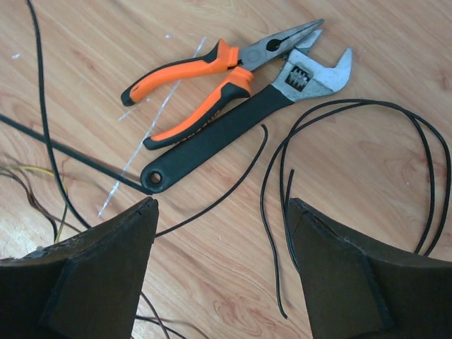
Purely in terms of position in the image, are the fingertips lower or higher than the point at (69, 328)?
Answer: Higher
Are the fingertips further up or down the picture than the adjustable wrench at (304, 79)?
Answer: Down
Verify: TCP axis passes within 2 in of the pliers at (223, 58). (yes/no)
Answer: Yes
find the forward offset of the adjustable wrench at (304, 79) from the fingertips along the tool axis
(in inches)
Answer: 4.1 in
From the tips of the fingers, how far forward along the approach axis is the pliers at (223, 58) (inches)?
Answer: 4.2 in
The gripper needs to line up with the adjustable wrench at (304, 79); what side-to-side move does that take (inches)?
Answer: Right by 2.7 in
